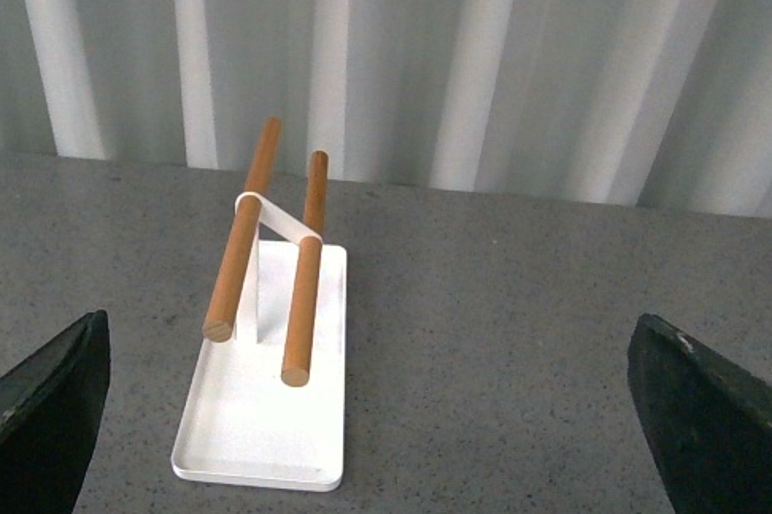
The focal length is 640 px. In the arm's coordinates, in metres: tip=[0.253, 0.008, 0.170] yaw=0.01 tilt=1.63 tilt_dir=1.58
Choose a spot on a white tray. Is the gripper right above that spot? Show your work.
White tray: pixel (267, 411)
Where the gripper would land: below the picture
Error right in the picture ≈ -0.028 m
Error up in the picture ≈ 0.244 m
Picture right, in the arm's axes = (cos(yaw), sin(yaw)) = (cos(0.01), sin(0.01)) = (1.000, 0.010)
Picture up, in the arm's axes = (-sin(yaw), cos(yaw)) = (-0.010, 1.000)
Move = error right × picture right + error up × picture up = -0.028 × (1.000, 0.010) + 0.244 × (-0.010, 1.000) = (-0.030, 0.244) m
Target = tip + move = (0.253, 0.008) + (-0.030, 0.244) = (0.223, 0.252) m
Length of the move = √((-0.030)² + 0.244²) = 0.246 m
Lined up (within 0.02 m)? 0.246 ≥ 0.02, so no
